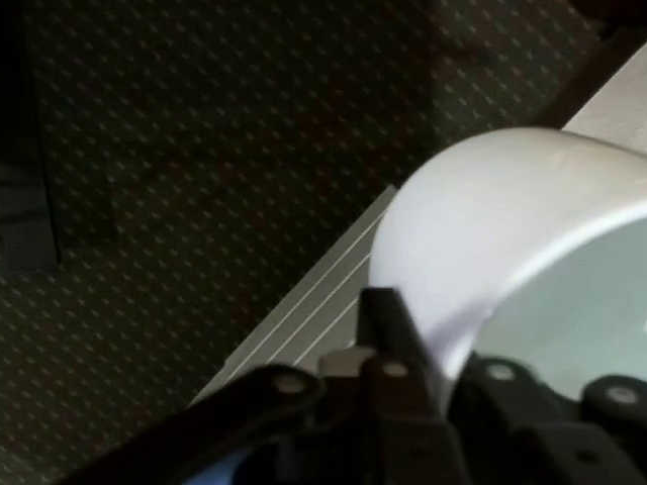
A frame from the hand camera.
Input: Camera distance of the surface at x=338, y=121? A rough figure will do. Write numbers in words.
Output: one hundred four centimetres
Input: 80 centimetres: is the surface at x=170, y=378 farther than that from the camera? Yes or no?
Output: yes
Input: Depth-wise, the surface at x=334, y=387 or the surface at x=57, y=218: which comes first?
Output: the surface at x=334, y=387
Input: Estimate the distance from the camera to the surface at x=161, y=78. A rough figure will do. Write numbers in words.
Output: one hundred one centimetres
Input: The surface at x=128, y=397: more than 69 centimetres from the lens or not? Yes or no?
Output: yes
